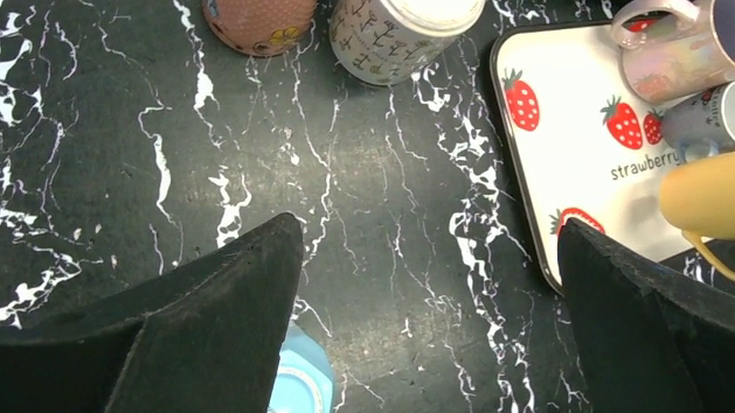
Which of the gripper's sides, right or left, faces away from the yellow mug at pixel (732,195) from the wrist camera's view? left
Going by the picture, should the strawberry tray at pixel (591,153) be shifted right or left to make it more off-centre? right
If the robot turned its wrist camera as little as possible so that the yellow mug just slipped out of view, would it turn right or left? left
